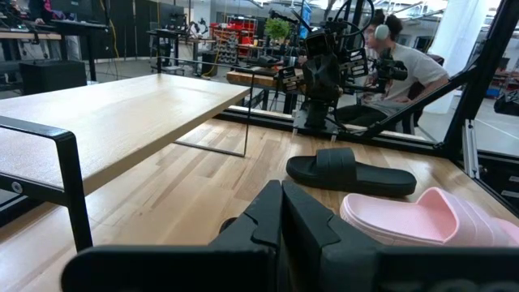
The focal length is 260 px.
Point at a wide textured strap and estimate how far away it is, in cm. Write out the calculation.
Location: (336, 165)
Edge pixels: (316, 164), (355, 164)
Apparent span = 355 - 316 = 39 px
Actual span ≈ 6.9 cm
Depth = focal length * actual span / apparent span = 260 * 6.9 / 39 = 46.0 cm
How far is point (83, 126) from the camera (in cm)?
23.8
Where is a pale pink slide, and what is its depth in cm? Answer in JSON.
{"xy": [442, 220], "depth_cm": 36.3}
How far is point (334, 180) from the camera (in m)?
0.47
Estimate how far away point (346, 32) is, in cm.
65.1
